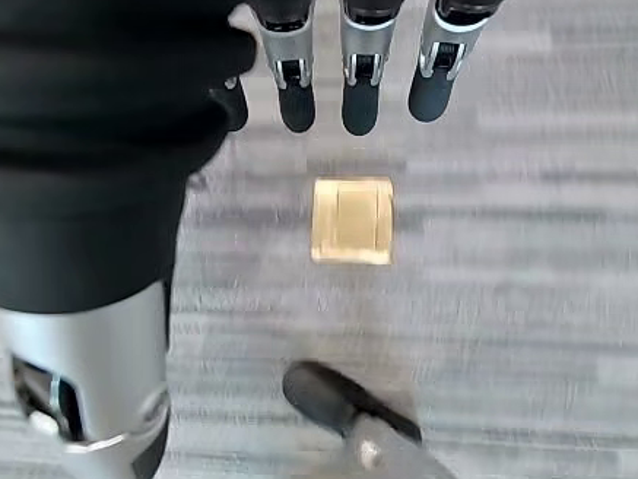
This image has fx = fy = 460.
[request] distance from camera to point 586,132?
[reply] approximately 22.7 inches
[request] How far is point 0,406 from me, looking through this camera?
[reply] approximately 24.1 inches
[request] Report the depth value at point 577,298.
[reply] approximately 22.3 inches
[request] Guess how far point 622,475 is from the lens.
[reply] approximately 21.4 inches
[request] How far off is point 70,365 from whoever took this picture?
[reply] approximately 2.6 inches
